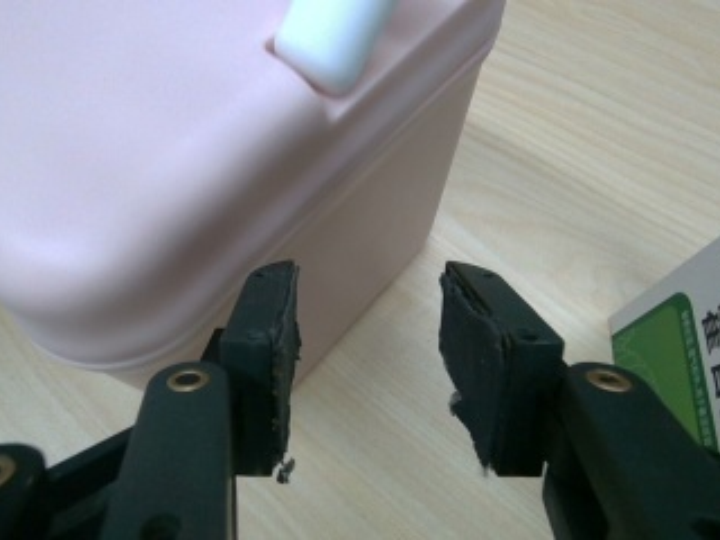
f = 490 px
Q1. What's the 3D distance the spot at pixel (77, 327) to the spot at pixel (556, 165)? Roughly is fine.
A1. The distance is about 26 centimetres.

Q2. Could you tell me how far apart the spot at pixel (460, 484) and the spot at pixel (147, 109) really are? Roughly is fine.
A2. About 19 centimetres, straight-line.

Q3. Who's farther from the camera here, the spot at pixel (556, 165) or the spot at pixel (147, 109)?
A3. The spot at pixel (556, 165) is further away.

